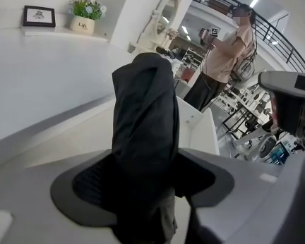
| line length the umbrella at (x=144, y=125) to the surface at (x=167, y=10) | 1840 millimetres |
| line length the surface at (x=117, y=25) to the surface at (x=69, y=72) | 469 millimetres |
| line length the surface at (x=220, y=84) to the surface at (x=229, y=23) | 3586 millimetres |
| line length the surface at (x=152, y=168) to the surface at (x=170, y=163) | 17 millimetres |
